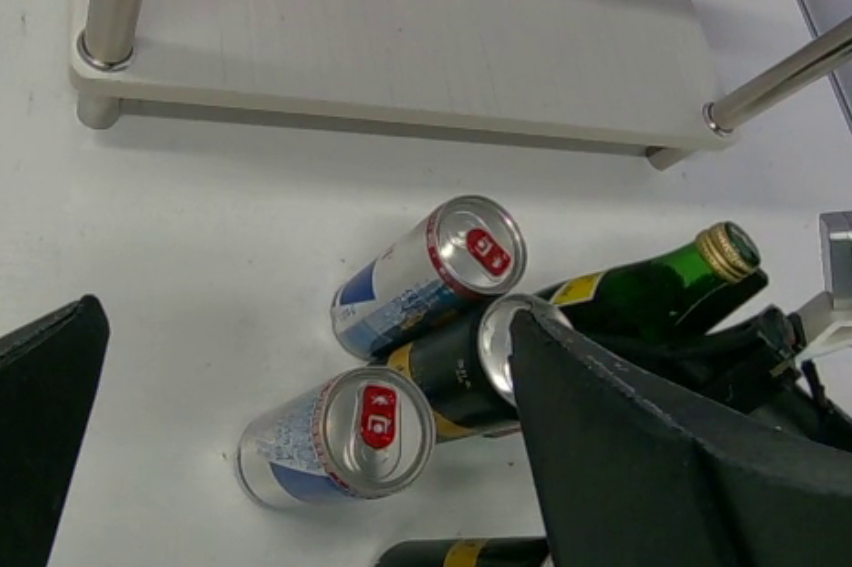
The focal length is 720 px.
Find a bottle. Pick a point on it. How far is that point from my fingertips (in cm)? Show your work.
Where the fingertips would meet: at (304, 321), depth: about 14.9 cm
Bottle: at (670, 296), depth: about 34.8 cm
Ahead = object depth - fingertip depth = 34.8 - 14.9 = 19.9 cm
Right of the fingertips: about 17.1 cm
Down from the fingertips: about 1.2 cm
Total distance = sqrt(ahead^2 + right^2 + down^2) = sqrt(19.9^2 + 17.1^2 + 1.2^2) = 26.3 cm
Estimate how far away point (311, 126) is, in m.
0.49
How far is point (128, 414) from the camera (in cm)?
38.0
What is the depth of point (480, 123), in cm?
47.1
